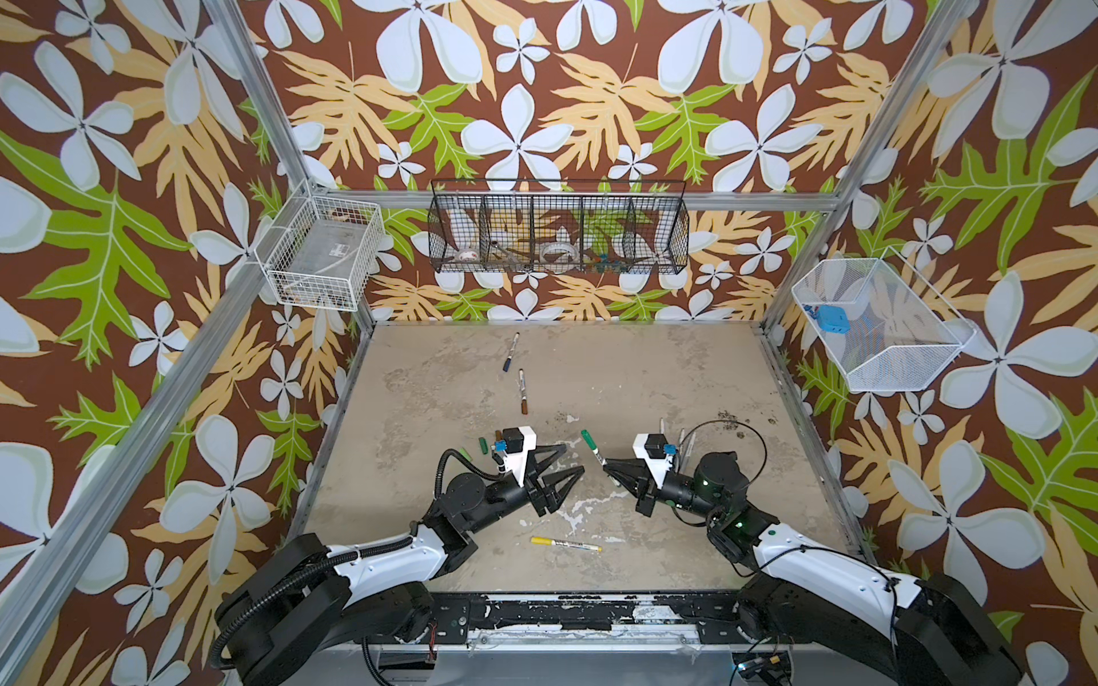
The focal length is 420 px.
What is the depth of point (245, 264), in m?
0.745
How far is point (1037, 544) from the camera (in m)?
0.563
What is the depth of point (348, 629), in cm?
52.9
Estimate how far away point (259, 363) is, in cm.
79.7
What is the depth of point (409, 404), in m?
1.053
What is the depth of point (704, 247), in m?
1.065
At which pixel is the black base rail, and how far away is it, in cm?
(509, 618), 76.3 cm
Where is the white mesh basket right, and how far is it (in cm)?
(888, 328), 82.1 cm
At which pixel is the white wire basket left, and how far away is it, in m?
(320, 251), 0.872 m
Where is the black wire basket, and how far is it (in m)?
(484, 225), 0.976 m
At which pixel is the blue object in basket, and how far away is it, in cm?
(831, 319), 86.9 cm
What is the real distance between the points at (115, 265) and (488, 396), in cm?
70.2
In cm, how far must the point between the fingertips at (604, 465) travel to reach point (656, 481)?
10.7
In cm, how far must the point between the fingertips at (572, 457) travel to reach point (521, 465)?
11.0
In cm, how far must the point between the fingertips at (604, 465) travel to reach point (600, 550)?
20.2
